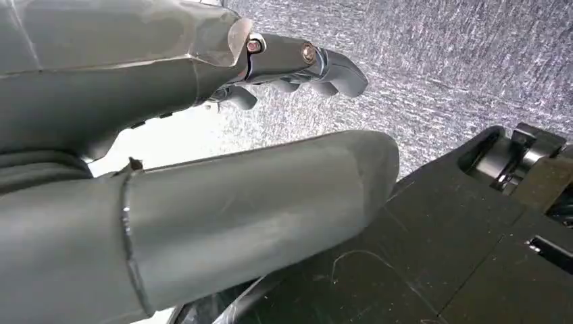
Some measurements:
The spot at pixel 423,140 has a depth from the camera of 607 mm.
The image puts the spot at pixel 261,15 at a depth of 983 mm.
The image puts the spot at pixel 460,174 at a depth of 140 mm.
The front-to-back separation from the spot at pixel 492,267 back to the spot at pixel 313,15 is 714 mm.
The image puts the spot at pixel 466,248 at a depth of 108 mm.
The camera depth at the spot at pixel 355,278 is 101 mm.
